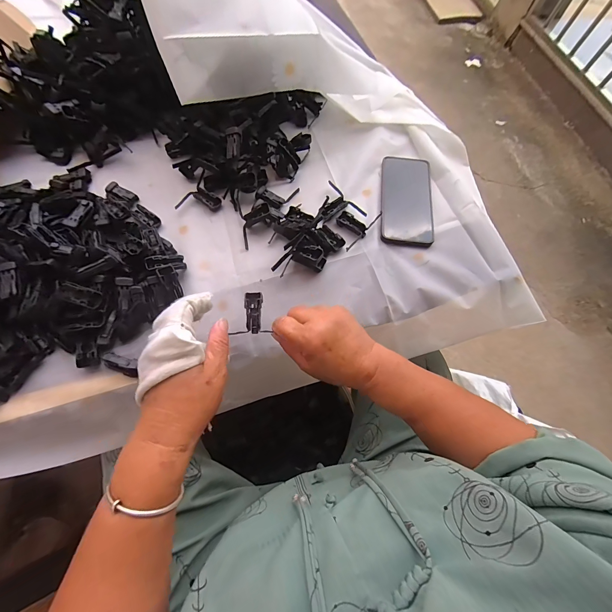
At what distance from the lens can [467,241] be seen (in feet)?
1.414

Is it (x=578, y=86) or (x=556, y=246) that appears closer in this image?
(x=556, y=246)

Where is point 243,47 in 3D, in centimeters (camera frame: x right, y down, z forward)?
(-8.1, -33.6, 38.5)

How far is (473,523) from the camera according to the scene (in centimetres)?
20.6

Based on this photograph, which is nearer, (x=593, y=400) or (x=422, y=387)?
(x=422, y=387)

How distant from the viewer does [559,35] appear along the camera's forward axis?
144.6cm

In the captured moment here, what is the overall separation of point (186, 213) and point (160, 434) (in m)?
0.323

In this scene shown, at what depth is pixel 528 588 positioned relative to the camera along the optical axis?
0.162m

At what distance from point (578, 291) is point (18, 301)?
1.484 metres

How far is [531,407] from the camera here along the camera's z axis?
88.8 centimetres

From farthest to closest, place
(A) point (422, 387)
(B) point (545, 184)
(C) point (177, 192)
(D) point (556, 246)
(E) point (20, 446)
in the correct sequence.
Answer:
1. (B) point (545, 184)
2. (D) point (556, 246)
3. (C) point (177, 192)
4. (E) point (20, 446)
5. (A) point (422, 387)

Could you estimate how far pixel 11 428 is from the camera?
0.330 m

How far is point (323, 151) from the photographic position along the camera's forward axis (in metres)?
0.499

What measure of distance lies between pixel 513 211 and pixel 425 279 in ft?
3.388

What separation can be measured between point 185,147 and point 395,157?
1.102 ft

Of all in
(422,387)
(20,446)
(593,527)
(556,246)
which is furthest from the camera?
(556,246)

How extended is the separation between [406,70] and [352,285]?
170.4 cm

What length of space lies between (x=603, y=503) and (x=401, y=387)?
0.503 feet

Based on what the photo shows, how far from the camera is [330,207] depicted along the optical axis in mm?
445

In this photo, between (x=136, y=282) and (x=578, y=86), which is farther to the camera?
(x=578, y=86)

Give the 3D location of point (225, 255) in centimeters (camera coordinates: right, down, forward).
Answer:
(-11.3, -7.1, 41.9)

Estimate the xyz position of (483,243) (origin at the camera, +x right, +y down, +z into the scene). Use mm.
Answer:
(259, -92, 431)

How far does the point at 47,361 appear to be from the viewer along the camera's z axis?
1.158 feet
